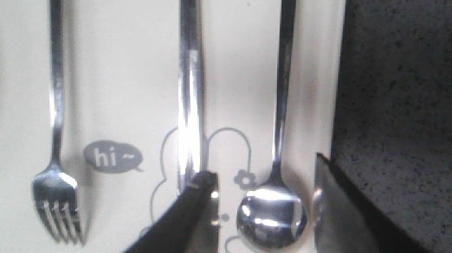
In a left-right flipped copy of this image, is the fork near x=54, y=188 to the left or right of the gripper?

right

Counting pixel columns from the left edge, does the fork near x=54, y=188 sit in a higher-numbered column than the spoon near x=272, y=215?

no

